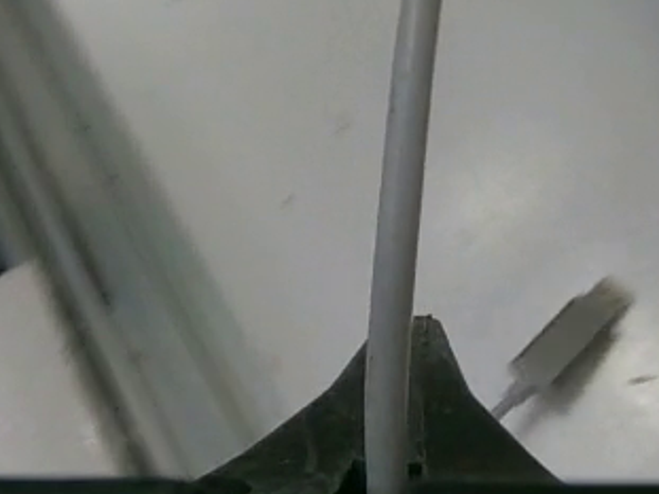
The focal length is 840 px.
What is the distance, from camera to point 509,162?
31.5 centimetres

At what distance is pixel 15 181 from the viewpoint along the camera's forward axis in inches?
17.39

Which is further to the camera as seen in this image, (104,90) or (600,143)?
(104,90)

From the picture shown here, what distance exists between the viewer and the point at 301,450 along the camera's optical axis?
0.09 metres

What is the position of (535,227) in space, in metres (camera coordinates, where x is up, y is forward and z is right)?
(0.007, 0.300, 0.076)

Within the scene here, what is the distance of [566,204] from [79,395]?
0.21 meters

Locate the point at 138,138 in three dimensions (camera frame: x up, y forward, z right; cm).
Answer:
(5.1, 40.6, -8.8)

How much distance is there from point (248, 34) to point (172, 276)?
0.397ft

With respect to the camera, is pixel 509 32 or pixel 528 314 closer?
pixel 528 314

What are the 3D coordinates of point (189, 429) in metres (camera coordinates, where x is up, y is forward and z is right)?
(-0.071, 0.337, -0.054)

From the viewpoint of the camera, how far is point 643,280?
0.28m

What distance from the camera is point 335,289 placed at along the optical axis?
328 millimetres

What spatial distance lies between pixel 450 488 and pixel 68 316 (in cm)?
37.2

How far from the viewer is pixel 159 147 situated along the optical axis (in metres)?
0.40

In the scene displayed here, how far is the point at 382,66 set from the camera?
35.8 cm

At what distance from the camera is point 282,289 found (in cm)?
33.9

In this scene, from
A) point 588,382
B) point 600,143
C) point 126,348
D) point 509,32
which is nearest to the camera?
point 588,382

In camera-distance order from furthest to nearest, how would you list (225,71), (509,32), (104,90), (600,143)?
(104,90) > (225,71) > (509,32) > (600,143)

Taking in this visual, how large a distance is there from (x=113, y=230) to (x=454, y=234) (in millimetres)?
166

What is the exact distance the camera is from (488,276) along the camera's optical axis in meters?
0.30

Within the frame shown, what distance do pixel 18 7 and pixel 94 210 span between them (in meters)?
0.17

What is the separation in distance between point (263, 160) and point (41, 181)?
0.430ft

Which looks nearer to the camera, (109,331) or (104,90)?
(109,331)
